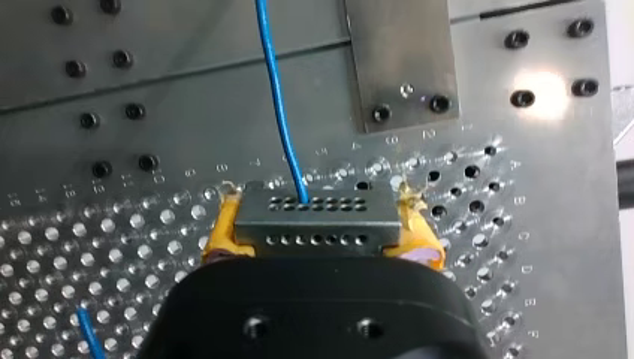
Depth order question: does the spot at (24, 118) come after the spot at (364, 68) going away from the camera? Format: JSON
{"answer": true}
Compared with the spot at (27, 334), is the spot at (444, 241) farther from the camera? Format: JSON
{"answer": false}
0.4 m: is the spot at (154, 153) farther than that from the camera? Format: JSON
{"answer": false}
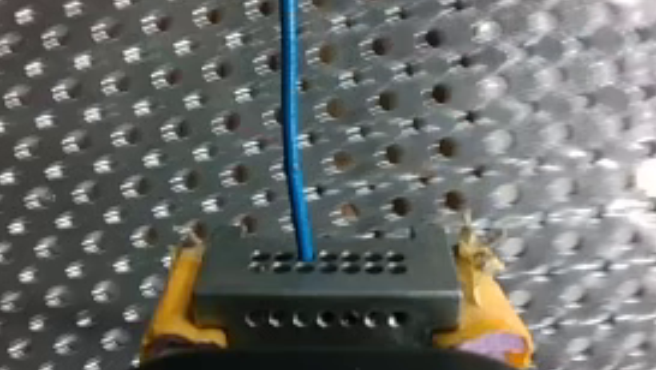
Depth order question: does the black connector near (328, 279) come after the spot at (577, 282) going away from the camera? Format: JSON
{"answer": false}
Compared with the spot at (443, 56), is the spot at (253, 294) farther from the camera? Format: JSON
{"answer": false}
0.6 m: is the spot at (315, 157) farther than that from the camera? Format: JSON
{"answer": false}
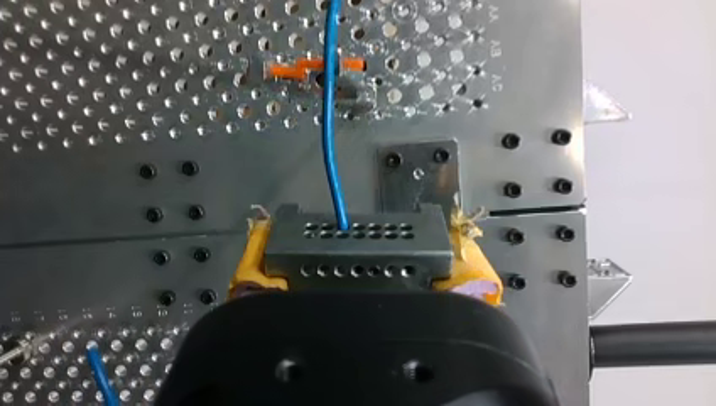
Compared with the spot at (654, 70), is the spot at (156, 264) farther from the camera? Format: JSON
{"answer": true}
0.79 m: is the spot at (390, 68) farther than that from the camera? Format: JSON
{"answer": false}
